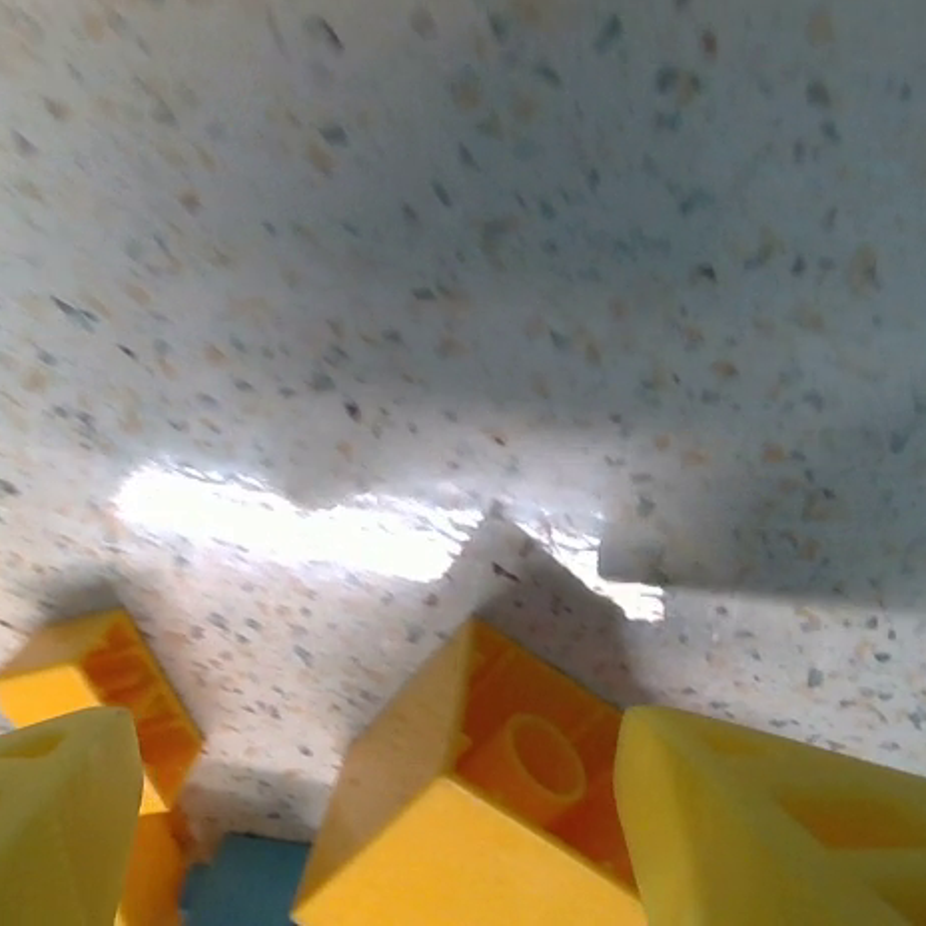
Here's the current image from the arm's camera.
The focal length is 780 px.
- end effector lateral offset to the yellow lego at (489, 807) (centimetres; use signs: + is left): -1.3
